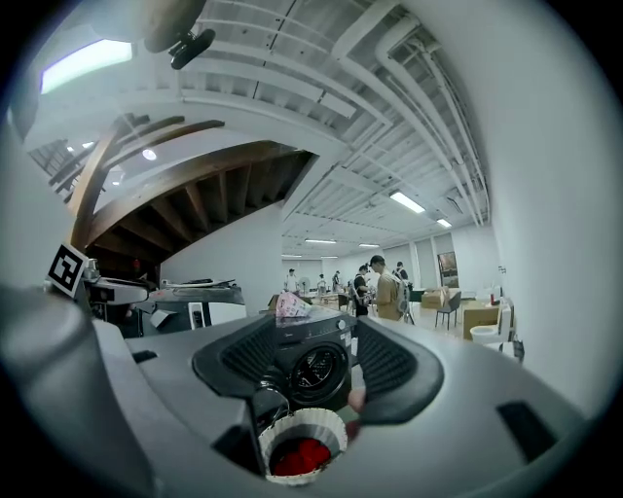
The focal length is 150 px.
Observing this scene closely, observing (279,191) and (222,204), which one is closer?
(222,204)

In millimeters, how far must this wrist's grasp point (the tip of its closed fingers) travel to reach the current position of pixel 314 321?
904

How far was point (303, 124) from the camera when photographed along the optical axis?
1.024 meters

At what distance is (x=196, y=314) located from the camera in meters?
0.638

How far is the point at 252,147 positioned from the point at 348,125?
2.847 feet

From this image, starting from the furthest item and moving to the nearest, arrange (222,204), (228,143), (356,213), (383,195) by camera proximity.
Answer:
(356,213), (383,195), (222,204), (228,143)

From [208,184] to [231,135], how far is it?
17.96 inches

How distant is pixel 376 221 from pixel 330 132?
329.0cm

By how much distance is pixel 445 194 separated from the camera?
2.451 m

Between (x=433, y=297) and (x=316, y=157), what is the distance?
517.2cm

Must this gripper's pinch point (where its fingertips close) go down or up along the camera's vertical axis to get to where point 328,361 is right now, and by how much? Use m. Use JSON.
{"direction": "down", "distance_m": 0.866}

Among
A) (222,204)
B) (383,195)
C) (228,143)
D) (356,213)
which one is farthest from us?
(356,213)

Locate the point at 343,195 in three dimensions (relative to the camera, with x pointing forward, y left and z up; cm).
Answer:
(268.0, -52.3, 94.8)

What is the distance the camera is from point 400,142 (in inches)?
55.50

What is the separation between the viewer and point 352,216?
3.659 metres

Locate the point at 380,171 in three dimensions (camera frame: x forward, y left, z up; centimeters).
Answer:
(197.9, -97.2, 112.1)

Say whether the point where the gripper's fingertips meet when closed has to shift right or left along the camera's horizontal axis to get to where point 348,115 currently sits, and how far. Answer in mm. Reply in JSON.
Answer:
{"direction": "right", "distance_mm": 254}

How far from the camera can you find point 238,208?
1.865 meters

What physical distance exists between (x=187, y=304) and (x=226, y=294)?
246 millimetres

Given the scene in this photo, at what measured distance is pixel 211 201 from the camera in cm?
132.6

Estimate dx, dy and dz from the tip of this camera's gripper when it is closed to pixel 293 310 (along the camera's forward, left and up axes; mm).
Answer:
(917, 154, -423)

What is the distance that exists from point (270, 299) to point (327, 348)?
4.975 feet

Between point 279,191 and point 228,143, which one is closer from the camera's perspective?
point 228,143

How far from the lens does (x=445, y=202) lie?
281.7 cm

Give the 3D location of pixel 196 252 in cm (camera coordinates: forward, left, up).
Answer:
(168.3, 162.2, -8.7)

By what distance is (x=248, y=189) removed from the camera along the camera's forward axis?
1690 mm
